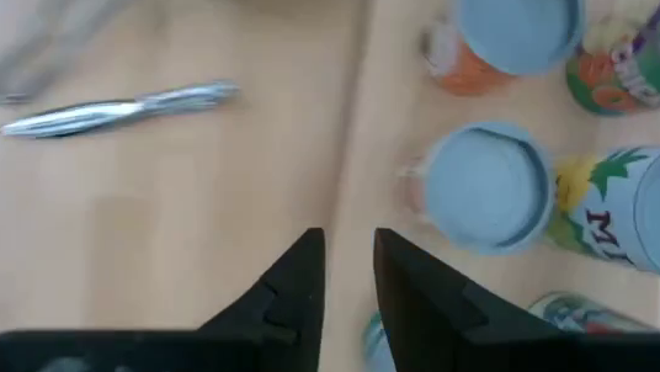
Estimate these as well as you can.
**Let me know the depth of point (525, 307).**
255 millimetres.

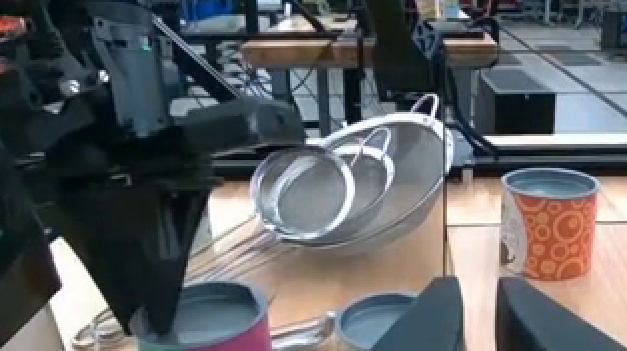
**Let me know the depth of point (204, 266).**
558 millimetres.

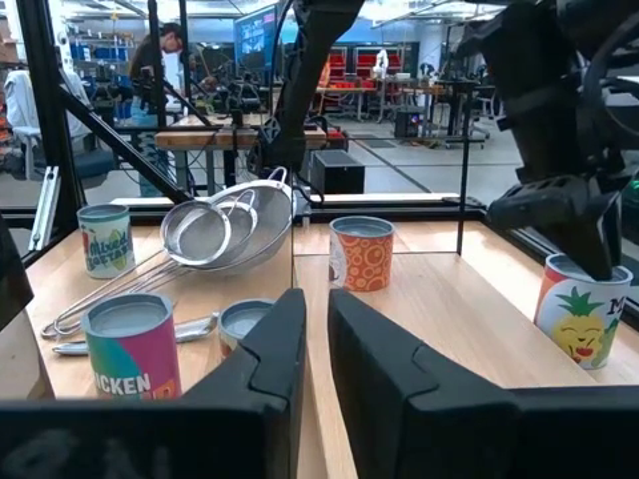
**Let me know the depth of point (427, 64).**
4739 millimetres.

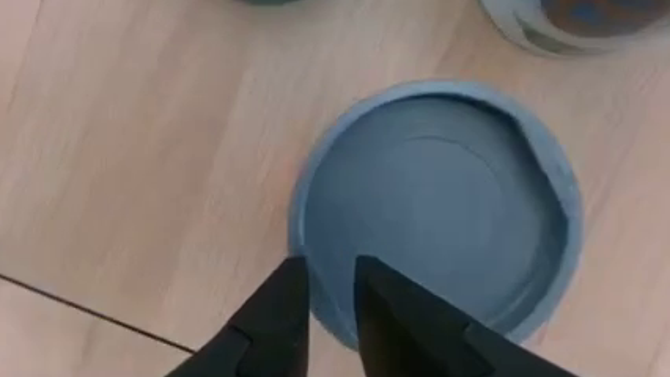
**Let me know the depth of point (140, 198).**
212 millimetres.

